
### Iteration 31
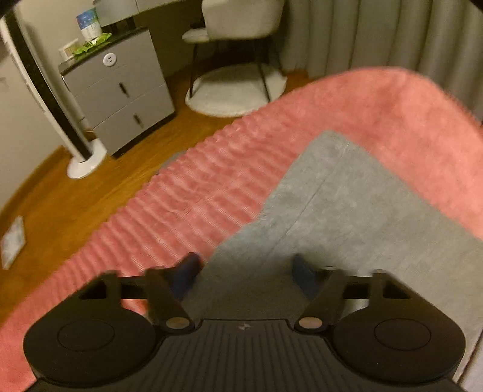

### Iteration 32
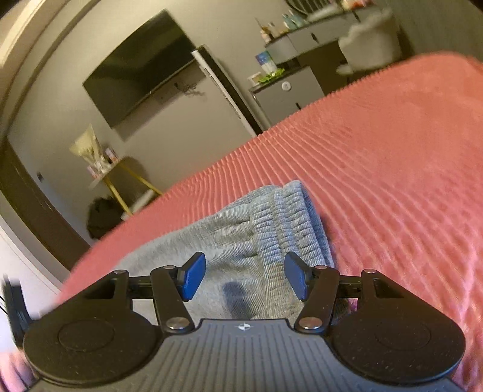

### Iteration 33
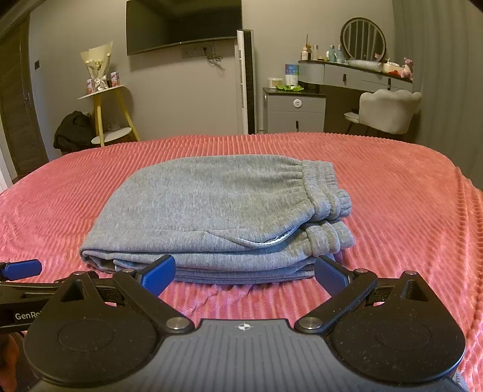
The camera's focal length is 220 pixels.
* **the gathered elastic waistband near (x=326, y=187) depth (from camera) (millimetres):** 237
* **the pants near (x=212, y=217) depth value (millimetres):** 246
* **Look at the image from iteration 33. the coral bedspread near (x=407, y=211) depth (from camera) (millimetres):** 289
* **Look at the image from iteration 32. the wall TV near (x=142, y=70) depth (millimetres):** 1436
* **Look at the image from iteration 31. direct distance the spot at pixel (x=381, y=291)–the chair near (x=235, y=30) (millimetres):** 1005
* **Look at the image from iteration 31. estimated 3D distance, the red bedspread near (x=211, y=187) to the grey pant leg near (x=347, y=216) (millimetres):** 104
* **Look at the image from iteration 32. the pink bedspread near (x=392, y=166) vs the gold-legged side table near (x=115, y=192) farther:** gold-legged side table
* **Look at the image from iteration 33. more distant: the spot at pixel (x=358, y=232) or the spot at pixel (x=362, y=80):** spot at pixel (x=362, y=80)
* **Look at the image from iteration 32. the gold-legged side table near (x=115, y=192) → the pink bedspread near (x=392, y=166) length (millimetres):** 1946
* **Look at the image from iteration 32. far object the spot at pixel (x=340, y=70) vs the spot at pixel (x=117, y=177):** spot at pixel (x=117, y=177)
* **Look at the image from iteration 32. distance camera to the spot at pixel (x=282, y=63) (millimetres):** 1298
